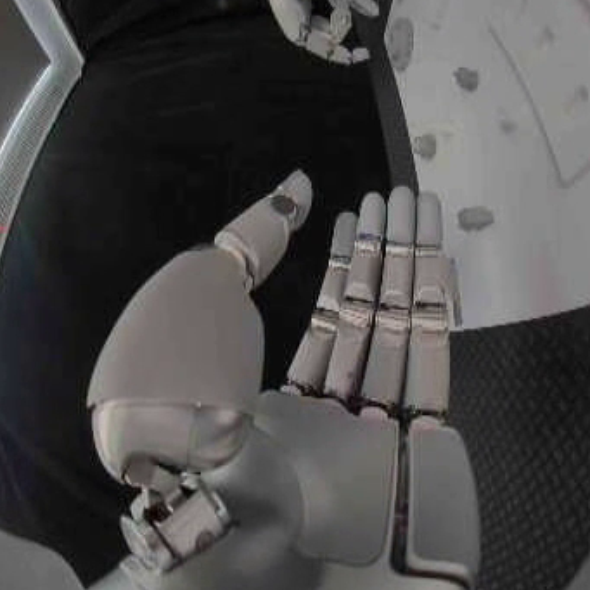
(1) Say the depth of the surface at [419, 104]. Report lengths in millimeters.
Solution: 190 mm
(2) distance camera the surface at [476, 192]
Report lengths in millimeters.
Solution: 137 mm
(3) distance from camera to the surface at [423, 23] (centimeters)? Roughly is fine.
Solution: 15 cm
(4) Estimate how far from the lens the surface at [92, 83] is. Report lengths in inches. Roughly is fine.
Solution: 23 in
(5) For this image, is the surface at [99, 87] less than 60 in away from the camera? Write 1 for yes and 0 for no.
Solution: 1
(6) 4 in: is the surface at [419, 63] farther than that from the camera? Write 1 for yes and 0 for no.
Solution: 1
